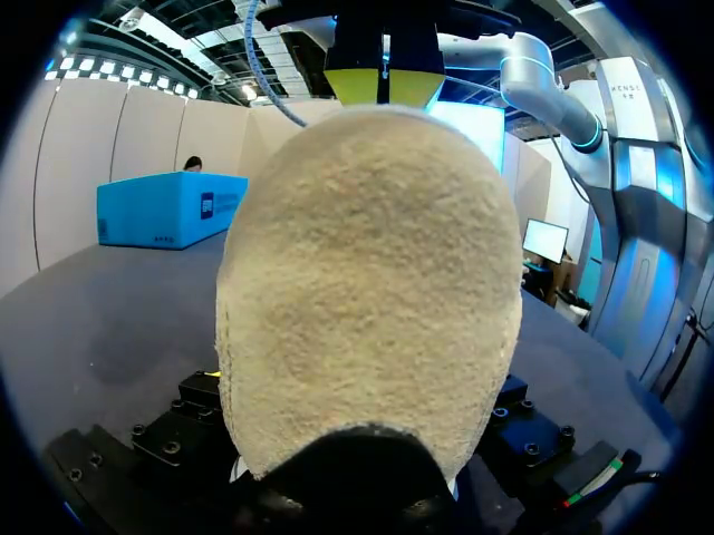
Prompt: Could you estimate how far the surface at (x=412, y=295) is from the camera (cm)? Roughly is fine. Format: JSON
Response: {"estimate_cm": 4}

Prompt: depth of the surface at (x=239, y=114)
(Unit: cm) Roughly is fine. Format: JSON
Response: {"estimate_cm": 207}

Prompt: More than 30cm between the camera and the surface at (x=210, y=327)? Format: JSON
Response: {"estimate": false}

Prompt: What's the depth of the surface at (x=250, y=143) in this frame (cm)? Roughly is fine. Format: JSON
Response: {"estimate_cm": 227}

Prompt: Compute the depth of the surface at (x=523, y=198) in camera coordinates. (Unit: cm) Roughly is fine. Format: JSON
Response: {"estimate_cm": 201}

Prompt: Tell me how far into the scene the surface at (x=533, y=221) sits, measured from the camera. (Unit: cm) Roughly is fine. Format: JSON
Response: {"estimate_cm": 203}

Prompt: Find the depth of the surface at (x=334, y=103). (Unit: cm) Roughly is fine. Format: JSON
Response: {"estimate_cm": 199}

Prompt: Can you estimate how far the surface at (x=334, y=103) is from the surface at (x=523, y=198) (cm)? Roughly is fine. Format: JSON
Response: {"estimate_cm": 228}

